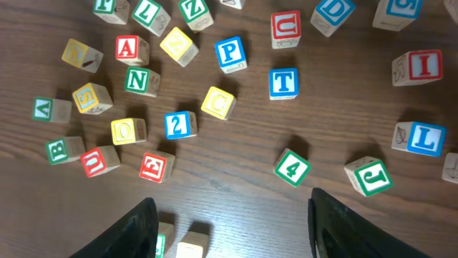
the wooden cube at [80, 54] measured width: 3 cm
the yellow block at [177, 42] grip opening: 3 cm
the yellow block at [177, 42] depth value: 27 cm
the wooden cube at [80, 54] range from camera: 29 cm
